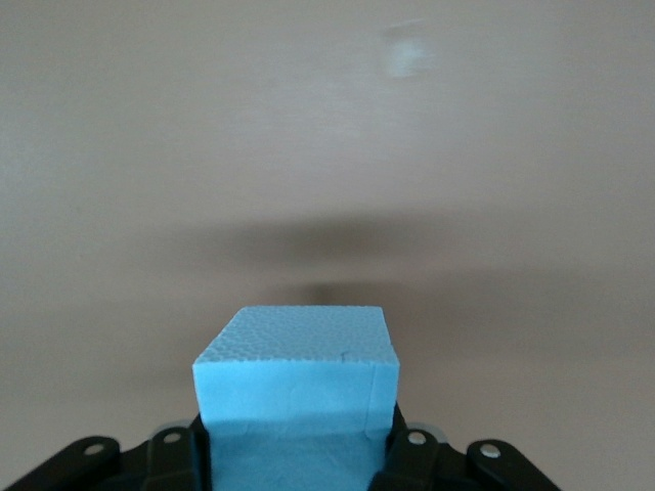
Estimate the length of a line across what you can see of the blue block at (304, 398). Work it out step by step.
Actual span ~ 6.0 cm
Opposite edges: (198, 398), (395, 398)
Span in the image = 395 - 198 = 197 px
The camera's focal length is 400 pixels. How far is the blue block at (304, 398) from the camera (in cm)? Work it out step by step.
Distance = focal length * actual span / span in the image = 400 * 6.0 / 197 = 12.2 cm
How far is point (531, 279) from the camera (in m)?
0.256
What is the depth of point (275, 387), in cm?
12.0
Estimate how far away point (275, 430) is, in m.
0.124
